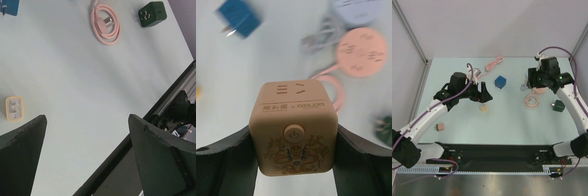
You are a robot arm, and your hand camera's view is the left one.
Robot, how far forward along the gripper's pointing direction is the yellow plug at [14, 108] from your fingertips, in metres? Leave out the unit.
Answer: 0.083
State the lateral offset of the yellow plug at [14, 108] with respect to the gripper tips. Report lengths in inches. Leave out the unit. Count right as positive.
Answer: -5.1
